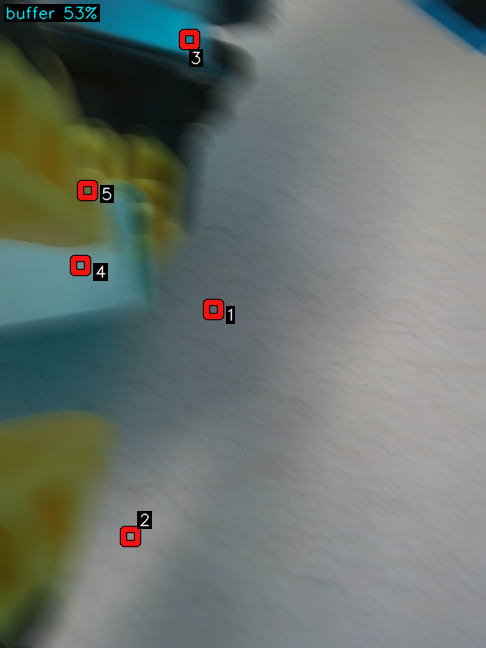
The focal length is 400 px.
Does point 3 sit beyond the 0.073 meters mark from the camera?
yes
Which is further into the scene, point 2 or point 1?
point 1
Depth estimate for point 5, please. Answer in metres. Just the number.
0.078
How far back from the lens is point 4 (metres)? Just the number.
0.126
